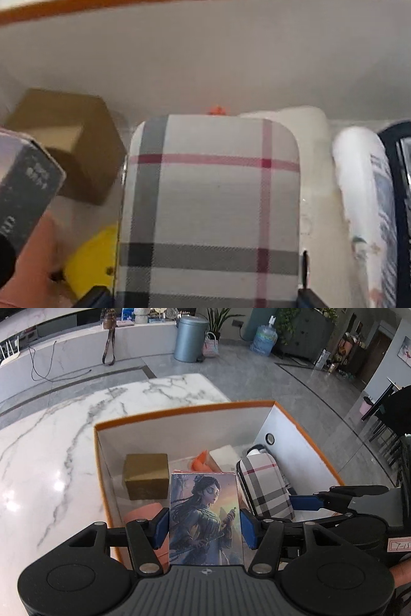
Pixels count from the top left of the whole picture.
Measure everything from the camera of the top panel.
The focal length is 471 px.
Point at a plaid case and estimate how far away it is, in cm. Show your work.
Position in the image: (208, 266)
Endpoints: (116, 259), (299, 268)
Span in the image = sqrt((299 - 116)**2 + (268 - 259)**2) = 183 px
Real span ~ 5.4 cm
Depth = focal length * real span / span in the image = 471 * 5.4 / 183 = 13.9 cm
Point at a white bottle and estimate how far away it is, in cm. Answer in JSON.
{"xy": [367, 216], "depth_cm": 20.1}
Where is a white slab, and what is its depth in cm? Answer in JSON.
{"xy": [314, 166], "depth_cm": 25.2}
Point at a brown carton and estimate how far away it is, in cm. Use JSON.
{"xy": [70, 136], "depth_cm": 25.4}
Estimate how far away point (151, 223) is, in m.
0.14
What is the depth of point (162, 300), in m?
0.13
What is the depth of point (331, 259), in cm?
21.5
